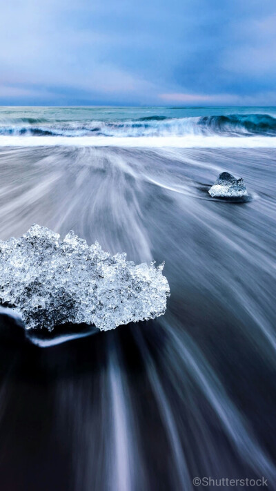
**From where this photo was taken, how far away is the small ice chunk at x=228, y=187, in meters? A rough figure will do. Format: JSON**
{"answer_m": 4.06}

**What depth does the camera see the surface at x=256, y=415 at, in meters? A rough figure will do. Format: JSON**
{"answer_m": 1.66}

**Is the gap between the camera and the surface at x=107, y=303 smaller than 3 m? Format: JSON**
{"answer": true}

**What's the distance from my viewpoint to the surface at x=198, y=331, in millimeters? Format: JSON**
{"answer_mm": 2021}

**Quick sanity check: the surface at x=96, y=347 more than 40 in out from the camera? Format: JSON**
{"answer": true}

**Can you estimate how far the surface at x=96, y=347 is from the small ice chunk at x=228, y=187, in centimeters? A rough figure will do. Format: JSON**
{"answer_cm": 288}

